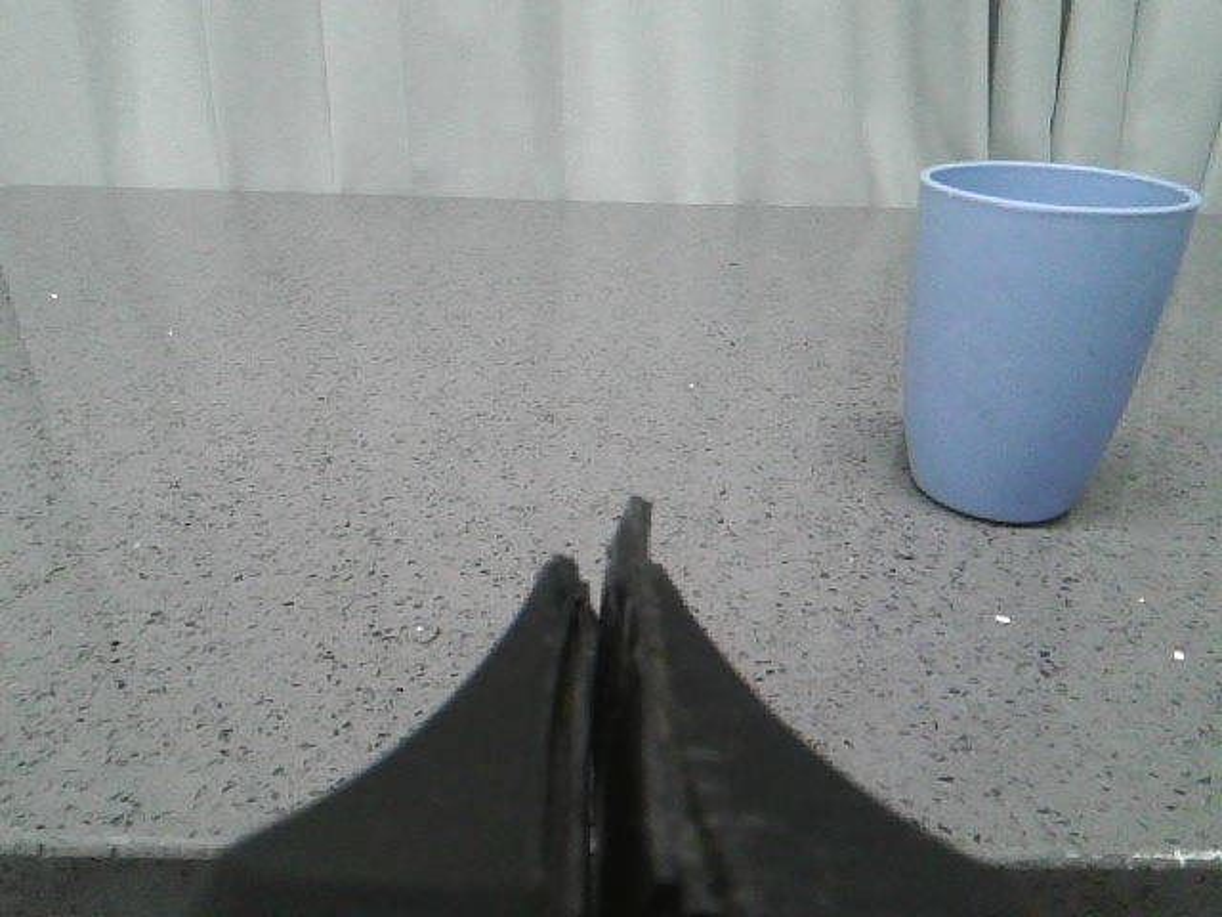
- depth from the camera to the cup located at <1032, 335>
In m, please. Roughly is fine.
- 0.27 meters
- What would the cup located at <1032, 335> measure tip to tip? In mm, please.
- 122 millimeters
